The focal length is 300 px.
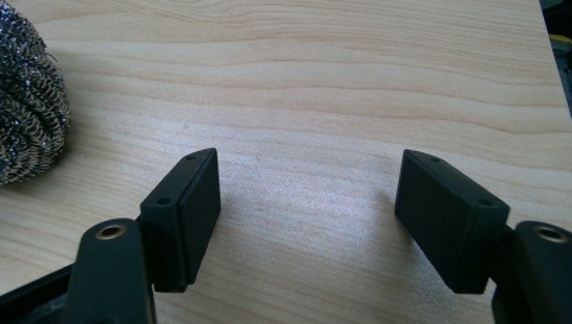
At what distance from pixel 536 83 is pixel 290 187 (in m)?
0.12

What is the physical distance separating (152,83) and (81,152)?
1.66 inches

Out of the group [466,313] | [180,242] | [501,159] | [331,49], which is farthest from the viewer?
[331,49]

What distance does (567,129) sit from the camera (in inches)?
5.02

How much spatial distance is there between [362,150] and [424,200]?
1.78 inches

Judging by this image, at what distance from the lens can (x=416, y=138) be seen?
0.12 m

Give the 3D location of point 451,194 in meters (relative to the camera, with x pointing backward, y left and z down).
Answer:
(-0.070, -0.038, 0.008)

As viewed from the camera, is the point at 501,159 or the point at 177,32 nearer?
the point at 501,159

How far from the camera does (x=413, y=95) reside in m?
0.14

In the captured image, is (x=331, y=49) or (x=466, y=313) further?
(x=331, y=49)

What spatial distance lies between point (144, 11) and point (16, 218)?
0.11 meters

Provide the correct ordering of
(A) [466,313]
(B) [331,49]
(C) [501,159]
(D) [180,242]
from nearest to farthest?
(D) [180,242] → (A) [466,313] → (C) [501,159] → (B) [331,49]

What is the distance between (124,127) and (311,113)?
79 millimetres

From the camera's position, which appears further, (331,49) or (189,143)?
(331,49)

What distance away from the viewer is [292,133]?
0.412 ft

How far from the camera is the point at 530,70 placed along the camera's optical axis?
14.3cm

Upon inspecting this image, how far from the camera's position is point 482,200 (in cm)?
6.6

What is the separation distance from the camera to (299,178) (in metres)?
0.12

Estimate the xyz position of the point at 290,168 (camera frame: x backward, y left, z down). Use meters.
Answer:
(-0.119, -0.002, 0.002)

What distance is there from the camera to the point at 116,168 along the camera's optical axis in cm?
11.7

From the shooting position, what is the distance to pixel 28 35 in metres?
0.11

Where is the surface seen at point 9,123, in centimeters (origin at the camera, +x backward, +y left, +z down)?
(-9.3, 8.6, -1.2)

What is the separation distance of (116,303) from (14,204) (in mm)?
100
